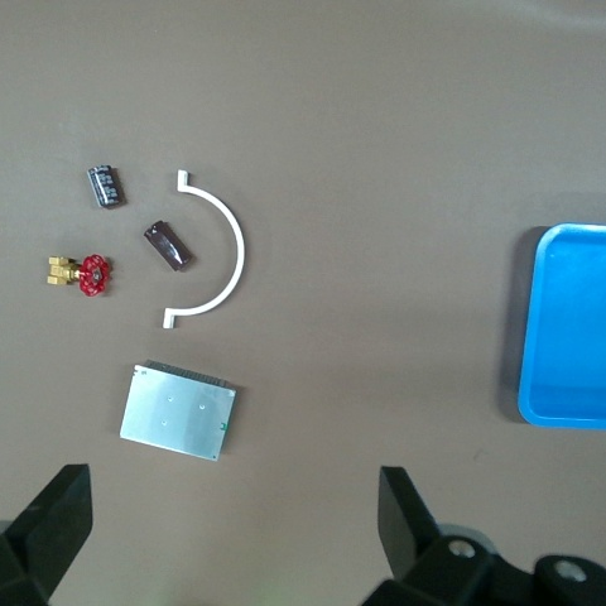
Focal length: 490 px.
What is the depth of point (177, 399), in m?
0.617
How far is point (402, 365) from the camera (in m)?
0.653
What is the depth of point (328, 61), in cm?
60.4
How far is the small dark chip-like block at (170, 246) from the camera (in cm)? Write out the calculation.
Physical size ≈ 6.5 cm
Edge pixels: (152, 225), (186, 265)
Size in the image = √((186 - 152)² + (265 - 225)²) = 52 px
Depth = focal length × physical size / size in the image = 490 × 6.5 / 52 = 61.2 cm
